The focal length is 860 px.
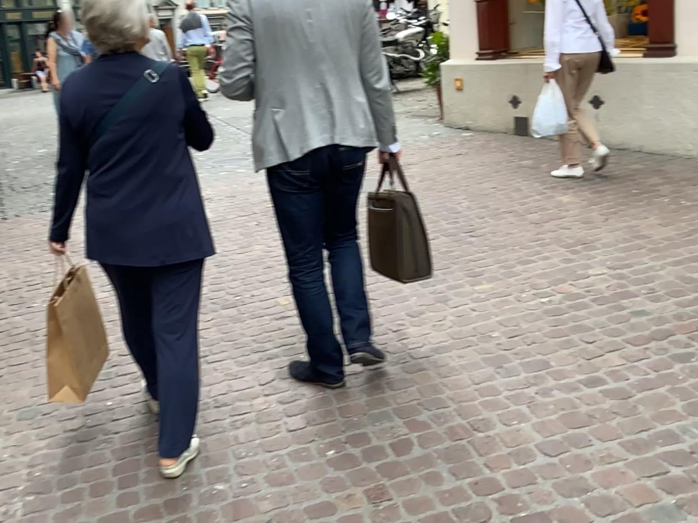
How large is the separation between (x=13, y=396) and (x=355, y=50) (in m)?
2.04

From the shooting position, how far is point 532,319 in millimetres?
3698

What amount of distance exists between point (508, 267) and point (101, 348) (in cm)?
214

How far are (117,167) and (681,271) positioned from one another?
2668 mm

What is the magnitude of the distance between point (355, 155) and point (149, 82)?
805mm

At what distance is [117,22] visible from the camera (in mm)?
2509

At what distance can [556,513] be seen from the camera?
2.42 metres

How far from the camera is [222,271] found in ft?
15.9

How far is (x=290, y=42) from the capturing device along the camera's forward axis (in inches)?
111

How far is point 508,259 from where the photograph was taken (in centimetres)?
448

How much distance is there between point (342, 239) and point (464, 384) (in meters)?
0.69

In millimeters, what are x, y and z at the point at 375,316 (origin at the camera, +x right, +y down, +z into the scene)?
(118, 248, 3949)

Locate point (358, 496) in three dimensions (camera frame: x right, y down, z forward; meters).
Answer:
(0.03, 0.70, 2.60)

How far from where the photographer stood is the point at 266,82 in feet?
9.39

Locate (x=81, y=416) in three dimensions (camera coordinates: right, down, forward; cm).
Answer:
(-105, 61, 333)

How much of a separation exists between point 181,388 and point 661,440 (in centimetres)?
153

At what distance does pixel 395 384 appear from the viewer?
328 cm

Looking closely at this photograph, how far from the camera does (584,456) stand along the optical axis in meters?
2.67
